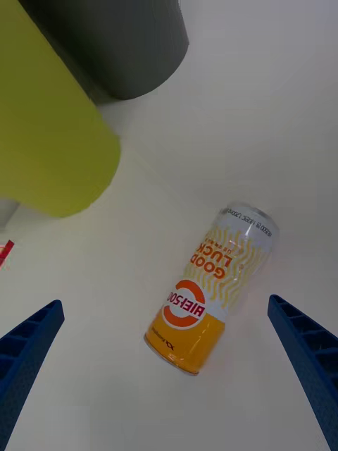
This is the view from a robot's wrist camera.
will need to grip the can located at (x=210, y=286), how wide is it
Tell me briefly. That'd be about 4.6 cm.
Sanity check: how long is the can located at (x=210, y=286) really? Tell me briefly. Around 13.3 cm, longest side.
